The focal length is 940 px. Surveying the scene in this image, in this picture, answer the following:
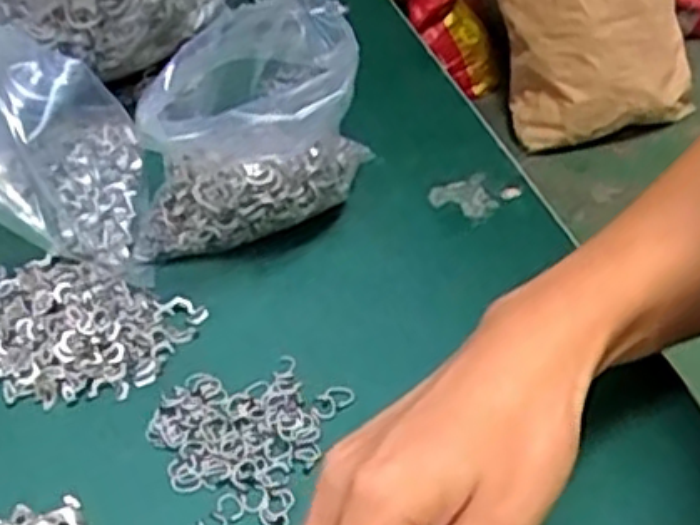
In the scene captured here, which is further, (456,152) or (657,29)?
(657,29)

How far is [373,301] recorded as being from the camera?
0.436 meters

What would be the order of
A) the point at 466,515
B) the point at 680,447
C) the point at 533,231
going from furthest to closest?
the point at 533,231 → the point at 680,447 → the point at 466,515

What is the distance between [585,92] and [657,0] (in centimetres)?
19.4

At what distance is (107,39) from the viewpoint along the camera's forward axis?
53.3 cm

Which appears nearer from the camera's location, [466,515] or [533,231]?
[466,515]

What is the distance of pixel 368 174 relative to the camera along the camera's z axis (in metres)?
0.508

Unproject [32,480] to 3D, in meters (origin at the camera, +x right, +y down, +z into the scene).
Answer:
(-0.127, 0.087, 0.370)

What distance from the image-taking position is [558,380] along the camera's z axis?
29.7 centimetres

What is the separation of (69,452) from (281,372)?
9.4cm

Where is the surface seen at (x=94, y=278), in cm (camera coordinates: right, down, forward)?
(-12.3, 0.8, 44.6)

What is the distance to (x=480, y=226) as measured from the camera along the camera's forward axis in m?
0.472

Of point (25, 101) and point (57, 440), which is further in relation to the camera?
point (25, 101)

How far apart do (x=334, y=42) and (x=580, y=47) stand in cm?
129.1

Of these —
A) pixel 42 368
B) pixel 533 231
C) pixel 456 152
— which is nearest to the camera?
pixel 42 368

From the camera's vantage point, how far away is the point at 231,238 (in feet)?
1.511

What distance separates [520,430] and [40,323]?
23.5 cm

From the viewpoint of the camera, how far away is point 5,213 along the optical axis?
46.4cm

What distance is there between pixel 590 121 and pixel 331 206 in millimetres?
1322

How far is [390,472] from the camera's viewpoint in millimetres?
273

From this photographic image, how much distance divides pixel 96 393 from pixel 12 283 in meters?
0.086

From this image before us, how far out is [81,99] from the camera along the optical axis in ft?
1.701

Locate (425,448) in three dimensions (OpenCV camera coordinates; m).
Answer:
(0.022, 0.054, 0.275)
